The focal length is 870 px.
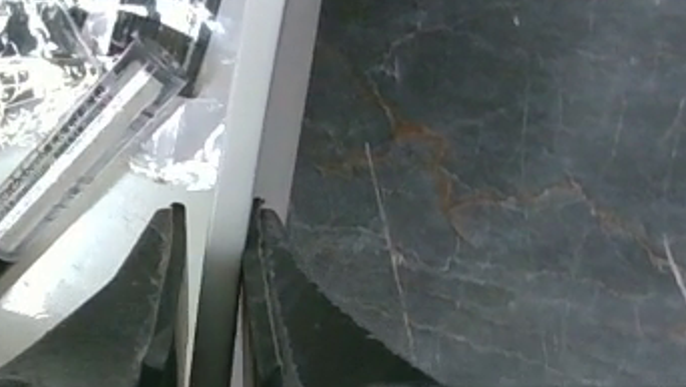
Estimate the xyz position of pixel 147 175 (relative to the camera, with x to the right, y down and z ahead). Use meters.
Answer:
(-0.043, -0.004, 0.187)

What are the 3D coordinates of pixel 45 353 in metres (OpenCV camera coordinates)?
(-0.029, 0.016, 0.083)

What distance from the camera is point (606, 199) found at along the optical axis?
0.27 metres

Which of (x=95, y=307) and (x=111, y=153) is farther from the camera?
(x=111, y=153)

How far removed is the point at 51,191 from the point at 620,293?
0.551ft

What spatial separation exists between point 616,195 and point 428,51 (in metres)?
0.07

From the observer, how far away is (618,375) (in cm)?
26.9

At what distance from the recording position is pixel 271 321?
95mm

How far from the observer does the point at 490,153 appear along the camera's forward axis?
26.5 centimetres

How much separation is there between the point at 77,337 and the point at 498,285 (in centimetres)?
19.5

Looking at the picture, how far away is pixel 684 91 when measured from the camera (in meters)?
0.26

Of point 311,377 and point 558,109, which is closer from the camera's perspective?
point 311,377

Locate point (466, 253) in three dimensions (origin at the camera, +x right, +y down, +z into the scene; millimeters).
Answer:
(36, 17, 268)

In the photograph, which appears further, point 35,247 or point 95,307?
point 35,247

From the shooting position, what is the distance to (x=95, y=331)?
0.09 m

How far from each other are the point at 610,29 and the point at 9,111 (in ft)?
0.56

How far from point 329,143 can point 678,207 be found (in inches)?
3.98

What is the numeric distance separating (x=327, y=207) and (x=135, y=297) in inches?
6.75

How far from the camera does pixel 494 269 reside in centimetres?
26.8

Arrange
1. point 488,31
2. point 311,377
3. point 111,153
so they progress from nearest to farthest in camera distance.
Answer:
point 311,377 → point 111,153 → point 488,31

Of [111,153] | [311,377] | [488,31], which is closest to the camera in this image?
[311,377]

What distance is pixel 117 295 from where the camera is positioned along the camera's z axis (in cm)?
10.0

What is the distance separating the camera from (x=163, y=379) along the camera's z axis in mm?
83
